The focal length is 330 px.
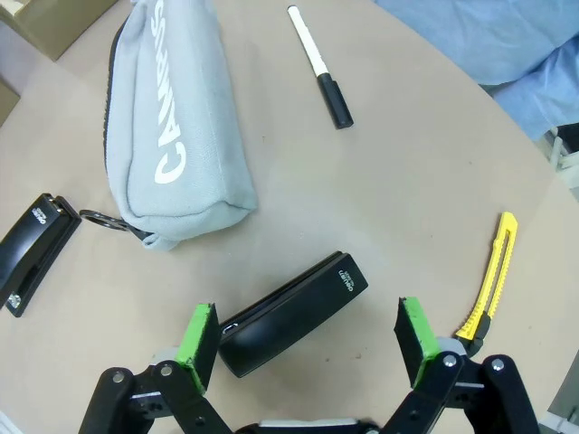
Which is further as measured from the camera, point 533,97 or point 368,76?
point 533,97

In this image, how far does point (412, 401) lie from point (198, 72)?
0.20 m

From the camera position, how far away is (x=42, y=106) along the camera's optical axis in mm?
239

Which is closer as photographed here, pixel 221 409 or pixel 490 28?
pixel 221 409

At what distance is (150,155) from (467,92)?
311 mm

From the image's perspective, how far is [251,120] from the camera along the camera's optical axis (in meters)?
0.26

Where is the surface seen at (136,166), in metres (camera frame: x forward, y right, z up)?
(0.196, -0.101, 0.037)

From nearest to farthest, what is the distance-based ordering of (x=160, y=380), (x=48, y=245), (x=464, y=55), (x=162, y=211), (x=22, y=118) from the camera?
(x=160, y=380) < (x=162, y=211) < (x=48, y=245) < (x=22, y=118) < (x=464, y=55)

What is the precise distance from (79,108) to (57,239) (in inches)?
4.75

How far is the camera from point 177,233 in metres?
0.19

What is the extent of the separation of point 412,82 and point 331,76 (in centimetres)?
8.3

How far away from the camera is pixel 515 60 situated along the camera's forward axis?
30.0cm

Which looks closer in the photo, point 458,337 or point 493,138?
point 458,337

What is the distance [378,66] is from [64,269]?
338 millimetres

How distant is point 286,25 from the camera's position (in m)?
0.28

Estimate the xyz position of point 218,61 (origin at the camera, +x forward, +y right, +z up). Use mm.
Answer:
(203, -49, 111)

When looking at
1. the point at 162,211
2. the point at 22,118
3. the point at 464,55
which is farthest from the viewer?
the point at 464,55

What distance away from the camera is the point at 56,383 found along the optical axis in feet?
0.70

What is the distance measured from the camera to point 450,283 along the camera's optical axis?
0.27m

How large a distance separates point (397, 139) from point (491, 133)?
0.12 meters

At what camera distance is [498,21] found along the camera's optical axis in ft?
0.86

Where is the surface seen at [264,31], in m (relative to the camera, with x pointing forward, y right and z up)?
(0.272, -0.024, 0.182)

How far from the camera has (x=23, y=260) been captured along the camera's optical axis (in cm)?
19.0
